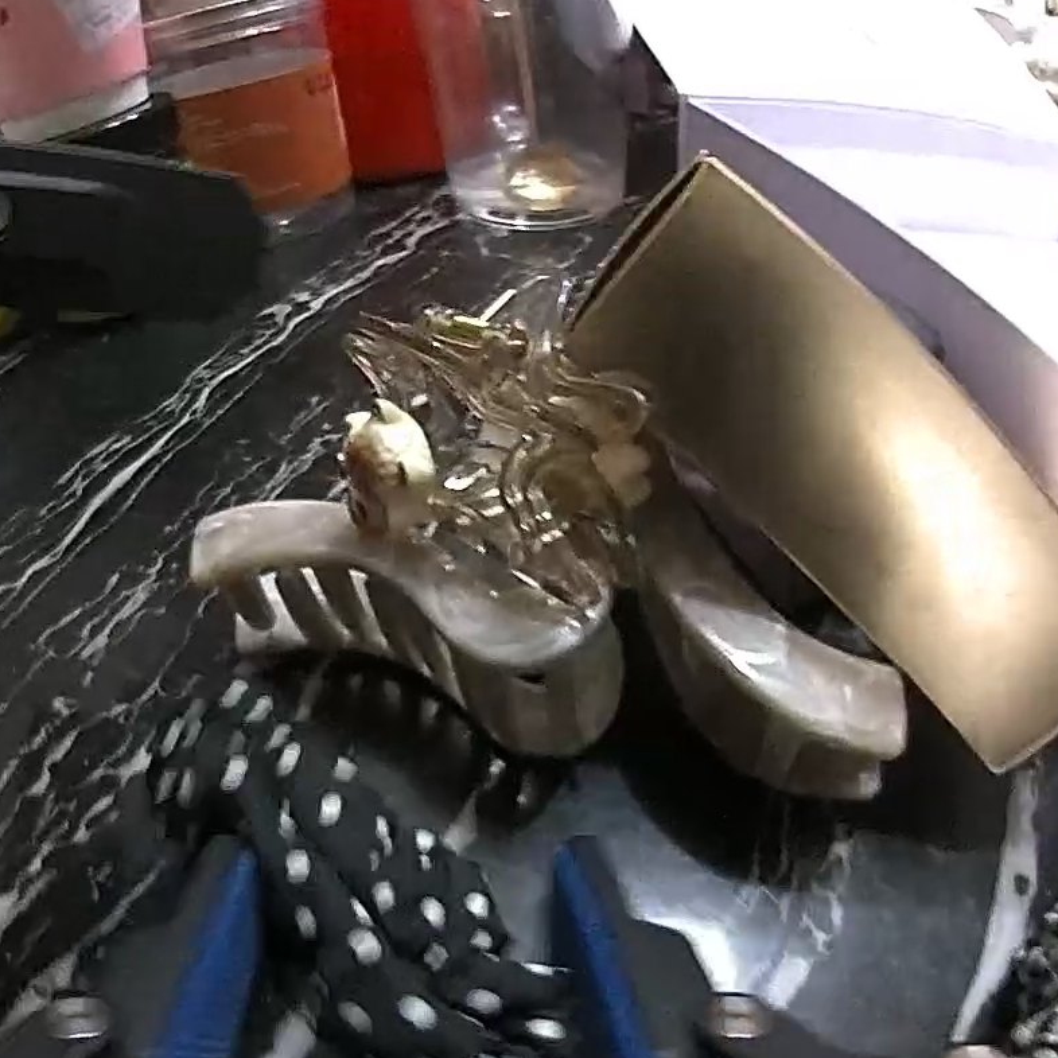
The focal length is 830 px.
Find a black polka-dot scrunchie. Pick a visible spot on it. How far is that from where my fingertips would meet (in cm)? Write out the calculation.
Where the fingertips would meet: at (414, 866), depth: about 12.9 cm
Black polka-dot scrunchie: at (391, 918), depth: about 11.1 cm
Ahead = object depth - fingertip depth = 11.1 - 12.9 = -1.8 cm
Right of the fingertips: about -0.3 cm
Down from the fingertips: about 0.3 cm
Straight-line distance = sqrt(ahead^2 + right^2 + down^2) = sqrt((-1.8)^2 + (-0.3)^2 + 0.3^2) = 1.8 cm
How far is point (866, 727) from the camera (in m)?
0.10
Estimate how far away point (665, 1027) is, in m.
0.08
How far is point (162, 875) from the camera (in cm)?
13.7
